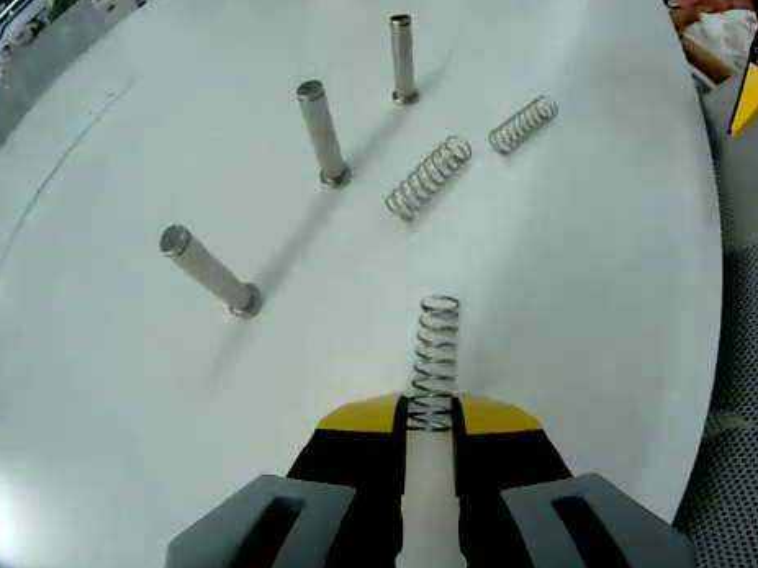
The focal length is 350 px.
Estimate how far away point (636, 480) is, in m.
0.101
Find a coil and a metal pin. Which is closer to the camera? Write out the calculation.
Coil: pixel (433, 382), depth: about 12.8 cm
Metal pin: pixel (189, 254), depth: about 9.5 cm
Comparison: 9.5 < 12.8
Answer: metal pin
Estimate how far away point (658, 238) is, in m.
0.157
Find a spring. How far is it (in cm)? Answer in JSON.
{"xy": [411, 193], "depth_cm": 16.7}
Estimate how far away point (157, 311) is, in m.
0.142
